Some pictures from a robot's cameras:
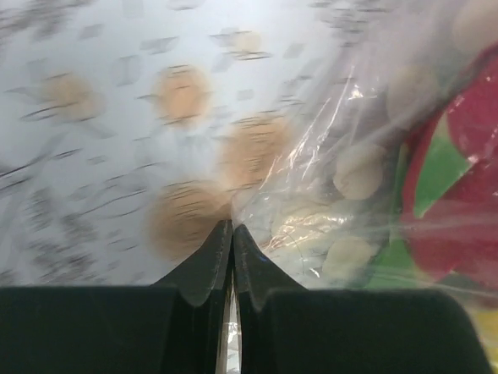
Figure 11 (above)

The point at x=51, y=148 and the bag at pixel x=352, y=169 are 4.8 inches apart.
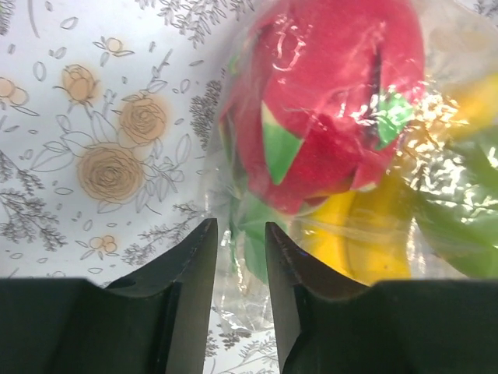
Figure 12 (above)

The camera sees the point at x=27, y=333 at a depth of 1.2 inches.
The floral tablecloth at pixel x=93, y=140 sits 7.3 inches from the camera.
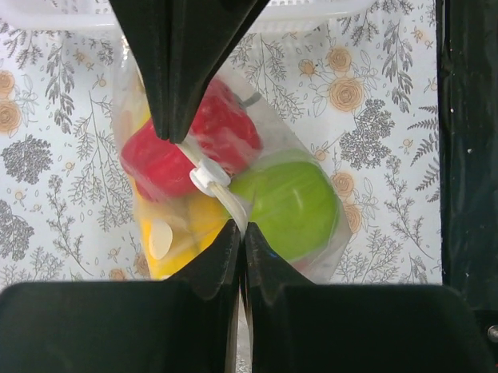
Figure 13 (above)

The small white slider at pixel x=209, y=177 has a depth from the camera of 5.1 inches.
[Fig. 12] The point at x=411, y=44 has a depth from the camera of 4.7 inches.
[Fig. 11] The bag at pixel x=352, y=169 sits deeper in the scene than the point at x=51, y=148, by 1.5 inches.
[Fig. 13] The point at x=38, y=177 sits 14.7 inches from the camera.
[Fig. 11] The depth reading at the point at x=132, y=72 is 4.4 inches.
